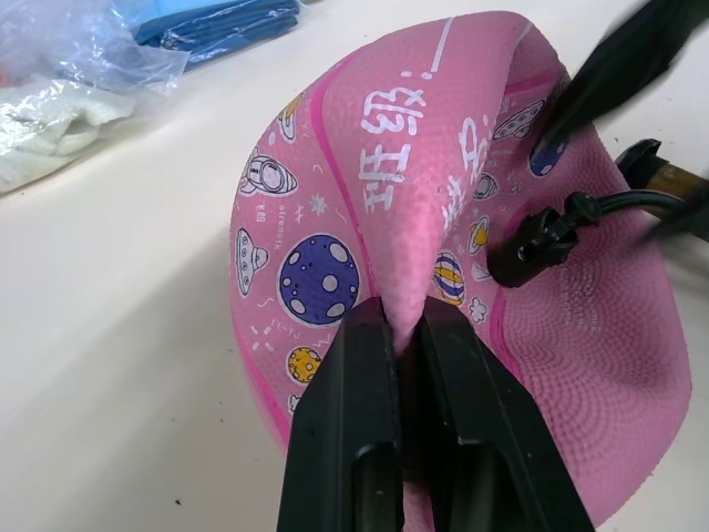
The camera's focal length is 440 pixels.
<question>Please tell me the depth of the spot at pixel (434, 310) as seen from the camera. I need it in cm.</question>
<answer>about 8.1 cm</answer>
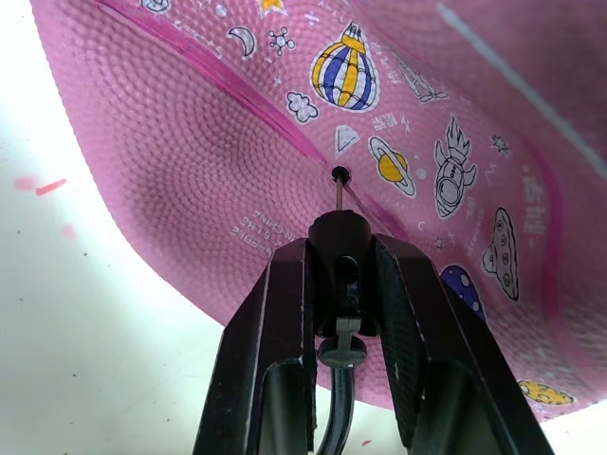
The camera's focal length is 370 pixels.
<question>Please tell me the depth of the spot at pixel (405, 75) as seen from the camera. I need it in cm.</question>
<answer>about 9.8 cm</answer>
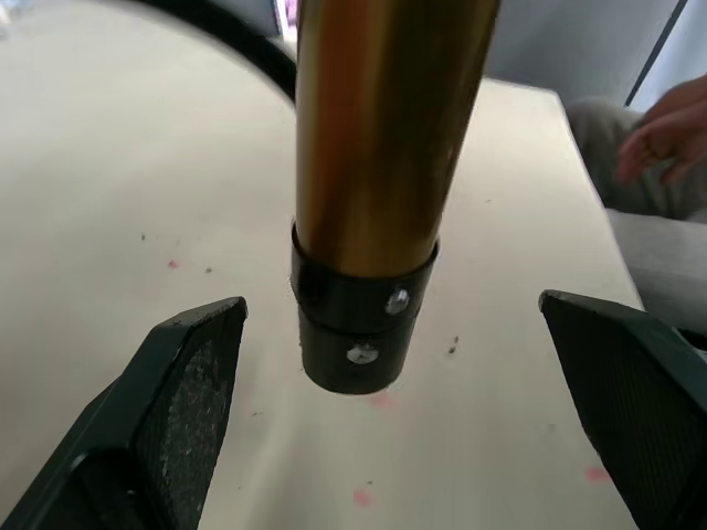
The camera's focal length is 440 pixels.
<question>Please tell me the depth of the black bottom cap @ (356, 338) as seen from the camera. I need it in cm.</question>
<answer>about 9.0 cm</answer>
